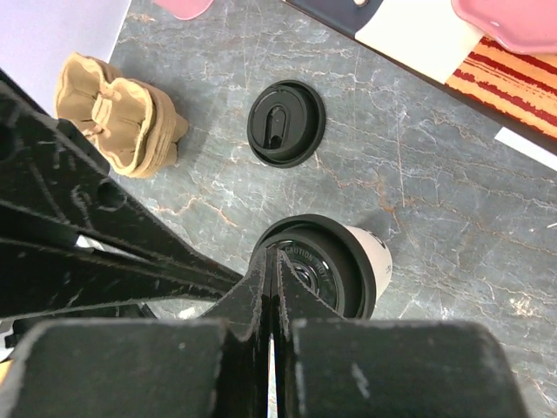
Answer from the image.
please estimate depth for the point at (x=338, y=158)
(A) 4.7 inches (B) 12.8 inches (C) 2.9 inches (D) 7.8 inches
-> B
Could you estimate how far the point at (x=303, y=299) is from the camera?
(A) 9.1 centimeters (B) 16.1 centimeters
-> A
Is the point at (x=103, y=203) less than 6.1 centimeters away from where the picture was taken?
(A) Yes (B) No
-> B
